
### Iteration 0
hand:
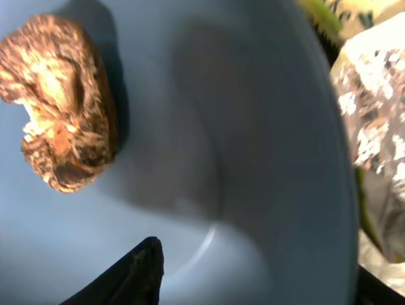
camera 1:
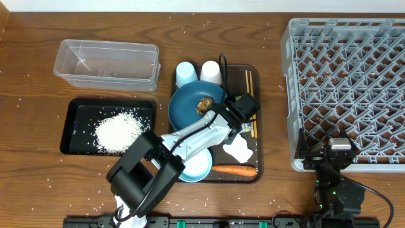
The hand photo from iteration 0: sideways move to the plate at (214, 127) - 6 millimeters to the left

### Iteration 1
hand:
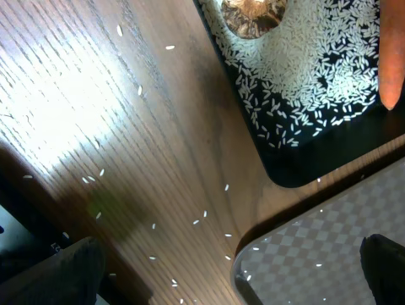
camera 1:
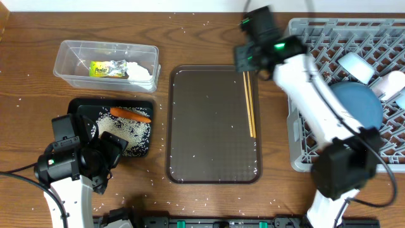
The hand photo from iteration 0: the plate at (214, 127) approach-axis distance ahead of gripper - 23 millimeters
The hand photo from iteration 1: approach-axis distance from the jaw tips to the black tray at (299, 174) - 116 millimeters
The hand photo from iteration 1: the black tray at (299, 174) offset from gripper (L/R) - 52 millimeters to the right
